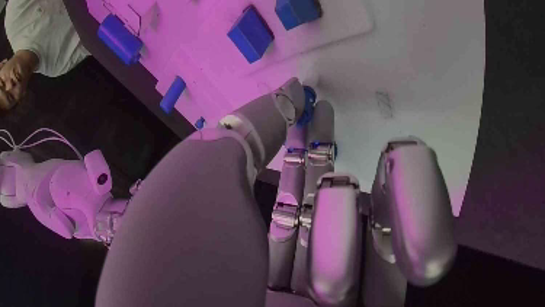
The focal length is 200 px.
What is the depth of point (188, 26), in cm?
15.4
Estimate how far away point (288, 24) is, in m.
0.08
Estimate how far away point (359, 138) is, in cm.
15.1
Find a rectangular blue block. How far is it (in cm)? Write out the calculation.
Location: (250, 32)
Opposite edges: (239, 19), (265, 51)
Size in pixels = √((265 - 239)² + (51 - 19)²) = 41 px
Real size ≈ 2.1 cm
Distance from the camera = focal length × real size / size in pixels = 200 × 2.1 / 41 = 10.2 cm
